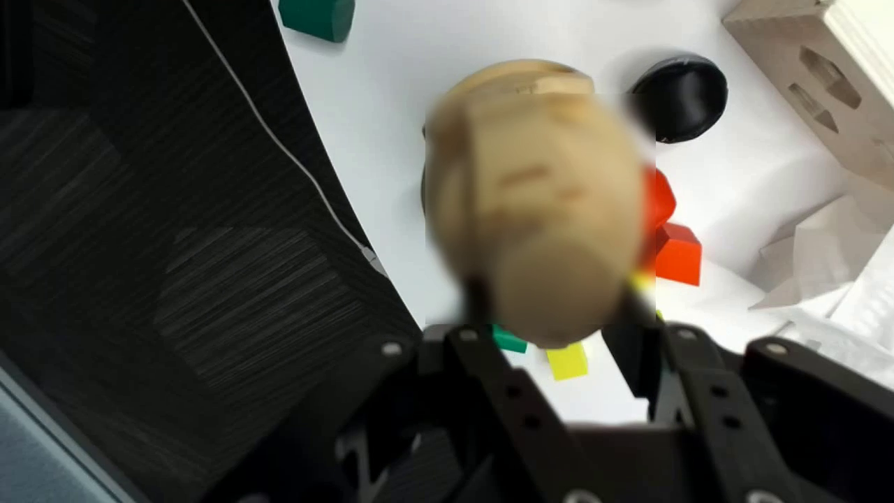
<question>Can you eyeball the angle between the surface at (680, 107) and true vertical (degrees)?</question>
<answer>82°</answer>
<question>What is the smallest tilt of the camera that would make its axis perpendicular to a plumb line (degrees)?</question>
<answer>67°</answer>
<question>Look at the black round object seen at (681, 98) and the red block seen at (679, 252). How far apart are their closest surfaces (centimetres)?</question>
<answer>6.9 cm</answer>
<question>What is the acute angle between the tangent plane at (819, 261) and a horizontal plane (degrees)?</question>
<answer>89°</answer>
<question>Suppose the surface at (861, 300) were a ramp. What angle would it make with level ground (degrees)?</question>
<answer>6°</answer>
